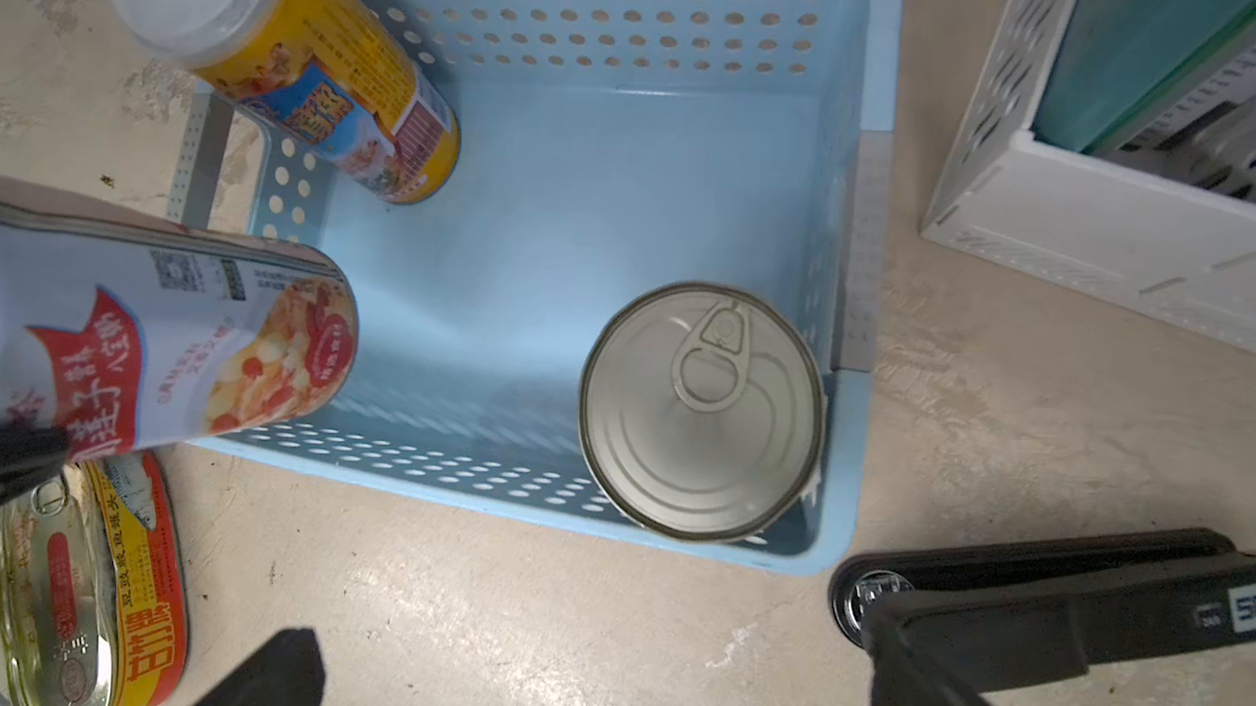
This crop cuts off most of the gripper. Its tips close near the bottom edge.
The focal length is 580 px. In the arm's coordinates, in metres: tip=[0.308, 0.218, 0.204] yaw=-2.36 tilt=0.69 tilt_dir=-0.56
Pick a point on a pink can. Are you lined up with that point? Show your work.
Pink can: at (148, 347)
Going straight down, the gripper lands at: (666, 540)
Error right in the image ≈ -0.122 m
Error up in the image ≈ 0.059 m
Image right, in the arm's axes = (cos(yaw), sin(yaw)) = (cos(-2.36), sin(-2.36)) = (-0.710, -0.704)
Image up, in the arm's axes = (-sin(yaw), cos(yaw)) = (0.704, -0.710)
Move = error right × image right + error up × image up = -0.122 × (-0.710, -0.704) + 0.059 × (0.704, -0.710) = (0.128, 0.044) m
New position = tip + move = (0.308, 0.218) + (0.128, 0.044) = (0.436, 0.262) m
Distance to move = √(0.128² + 0.044²) = 0.135 m
Lined up (within 0.02 m)? 0.135 ≥ 0.02, so no
